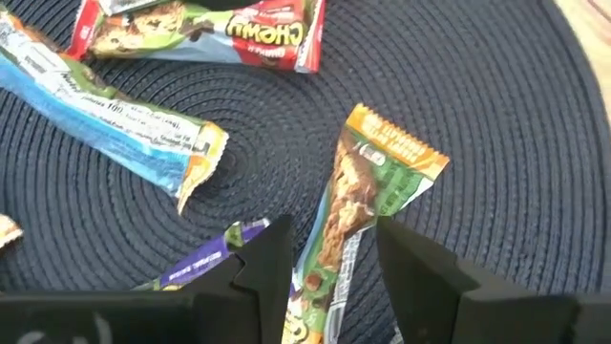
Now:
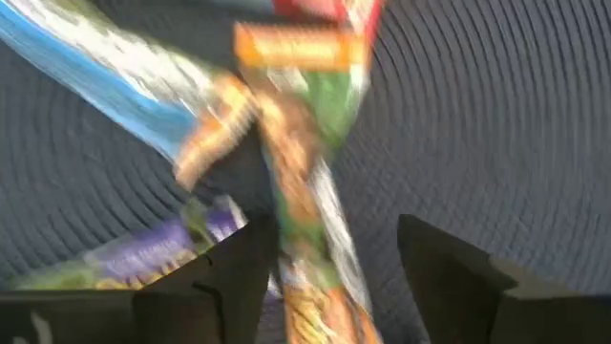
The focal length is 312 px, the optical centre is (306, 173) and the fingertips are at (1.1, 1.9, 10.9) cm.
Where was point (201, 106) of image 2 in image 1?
[192, 150]
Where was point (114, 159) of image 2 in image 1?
[133, 203]
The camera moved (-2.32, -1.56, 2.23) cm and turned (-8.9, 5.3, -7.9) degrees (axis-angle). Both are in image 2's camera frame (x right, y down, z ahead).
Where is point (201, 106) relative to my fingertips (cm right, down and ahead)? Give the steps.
Match in image 1: (192, 150)
Lens distortion: small
Corrected for the turn = (192, 150) rotated by (8.9, -5.3, 7.9) degrees = (162, 80)
Disparity in x = 162 − 201 = -39 px
Pixels from centre = 162 − 306 = -144 px
Depth = (focal length × move right − pixels from centre × move ahead) / disparity = (312 × (-2.32) − (-144) × 2.23) / (-39) = (-723.84 − (-321.12)) / (-39) = -402.72 / (-39) = 10.3 cm
Right of the camera = (x − centre x) × depth / focal length = (201 − 306) × 10.3 / 312 = -3.5 cm
Down from the camera = (y − centre y) × depth / focal length = (106 − 173) × 10.3 / 312 = -2.2 cm
Offset = (right, down, depth) − fingertips = (-3.5, -2.2, 10.3) − (1.1, 1.9, 10.9) = (-4.6, -4.1, -0.6) cm
Between the fingers? no
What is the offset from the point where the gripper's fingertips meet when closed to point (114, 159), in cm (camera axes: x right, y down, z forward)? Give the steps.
Match in image 1: (133, 203)
Lens distortion: small
Corrected for the turn = (133, 203) rotated by (8.9, -5.3, 7.9) degrees = (93, 127)
Disparity in y = 127 − 159 = -32 px
Pixels from centre = 127 − 173 = -46 px
Depth = (focal length × move down − pixels from centre × move ahead) / disparity = (312 × (-1.56) − (-46) × 2.23) / (-32) = (-486.72 − (-102.58)) / (-32) = -384.14 / (-32) = 12.0 cm
Right of the camera = (x − centre x) × depth / focal length = (114 − 306) × 12.0 / 312 = -7.4 cm
Down from the camera = (y − centre y) × depth / focal length = (159 − 173) × 12.0 / 312 = -0.5 cm
Offset = (right, down, depth) − fingertips = (-7.4, -0.5, 12.0) − (1.1, 1.9, 10.9) = (-8.5, -2.4, 1.1) cm
Between the fingers? no
